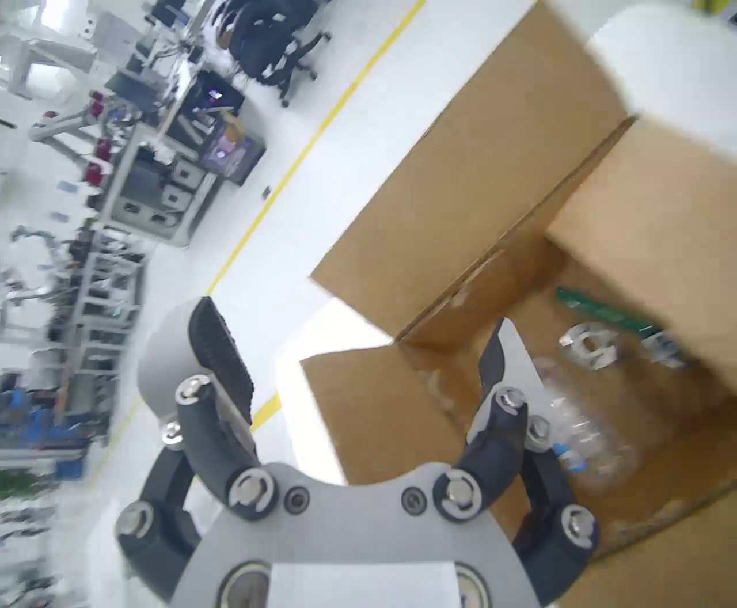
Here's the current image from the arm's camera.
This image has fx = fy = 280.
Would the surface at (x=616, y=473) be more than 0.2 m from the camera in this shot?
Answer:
Yes
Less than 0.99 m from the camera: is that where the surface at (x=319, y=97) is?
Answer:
No
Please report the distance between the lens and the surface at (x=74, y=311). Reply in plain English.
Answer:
3.70 m, roughly.
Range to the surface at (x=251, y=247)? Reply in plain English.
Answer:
I'd estimate 2.24 m.
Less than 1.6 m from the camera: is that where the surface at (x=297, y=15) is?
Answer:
No
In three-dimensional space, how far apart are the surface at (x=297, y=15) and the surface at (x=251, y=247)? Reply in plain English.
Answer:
Roughly 2.47 m in a straight line.
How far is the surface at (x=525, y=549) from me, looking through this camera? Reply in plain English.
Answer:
Its depth is about 0.06 m.
